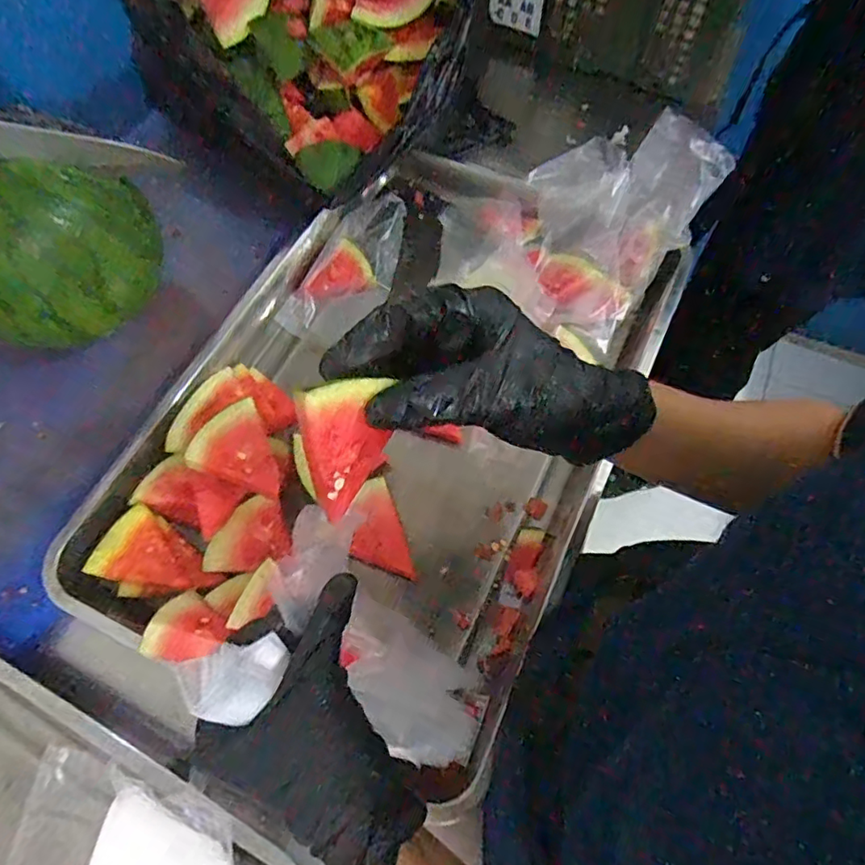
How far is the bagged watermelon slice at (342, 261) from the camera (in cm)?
60.9
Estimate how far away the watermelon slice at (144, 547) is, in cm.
46.9
